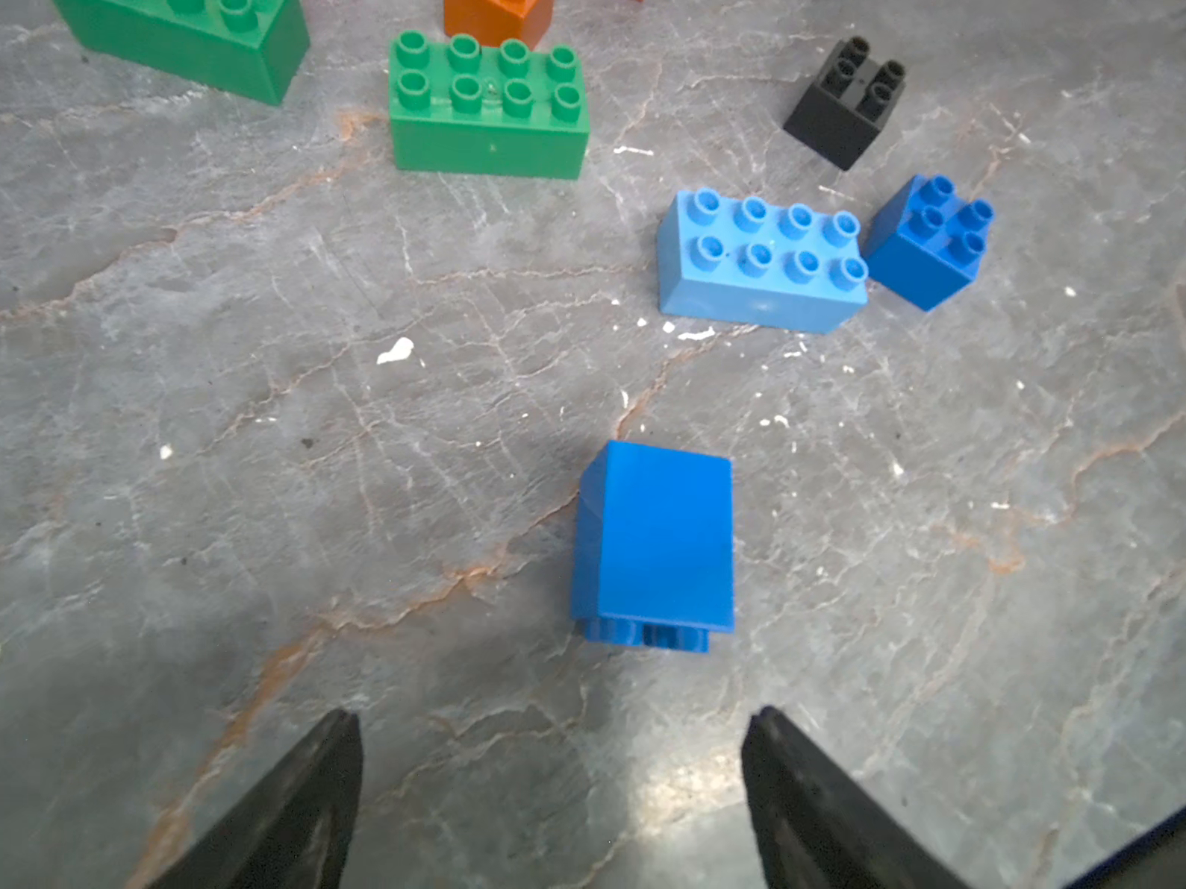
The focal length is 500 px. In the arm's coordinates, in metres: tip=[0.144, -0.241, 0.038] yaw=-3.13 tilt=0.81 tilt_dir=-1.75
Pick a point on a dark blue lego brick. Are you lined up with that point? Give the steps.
Dark blue lego brick: at (655, 495)
Going straight down, the gripper lands at: (520, 702)
Offset right in the image ≈ 0.026 m
Offset up in the image ≈ 0.044 m
Image right, in the arm's axes = (cos(yaw), sin(yaw)) = (cos(-3.13), sin(-3.13)) = (-1.000, -0.012)
Image up, in the arm's axes = (-sin(yaw), cos(yaw)) = (0.012, -1.000)
Move = offset right × image right + offset up × image up = 0.026 × (-1.000, -0.012) + 0.044 × (0.012, -1.000) = (-0.025, -0.044) m
Target = tip + move = (0.144, -0.241) + (-0.025, -0.044) = (0.119, -0.285) m
Distance to move = √((-0.025)² + (-0.044)²) = 0.051 m
Lined up (within 0.02 m)? 0.051 ≥ 0.02, so no
